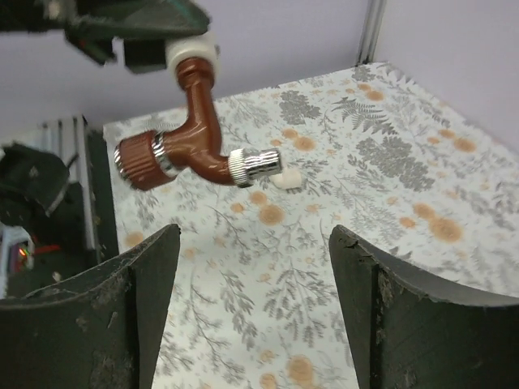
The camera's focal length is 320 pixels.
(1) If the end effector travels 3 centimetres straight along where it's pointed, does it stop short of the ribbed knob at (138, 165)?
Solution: yep
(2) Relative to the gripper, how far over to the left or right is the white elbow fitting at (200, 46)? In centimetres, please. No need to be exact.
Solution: left by 3 centimetres
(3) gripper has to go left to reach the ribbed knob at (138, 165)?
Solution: yep
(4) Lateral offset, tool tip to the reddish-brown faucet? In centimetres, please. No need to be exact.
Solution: left by 6 centimetres
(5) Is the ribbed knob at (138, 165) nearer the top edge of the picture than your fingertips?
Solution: yep
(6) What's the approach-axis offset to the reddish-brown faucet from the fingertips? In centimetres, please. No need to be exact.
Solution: 6 centimetres
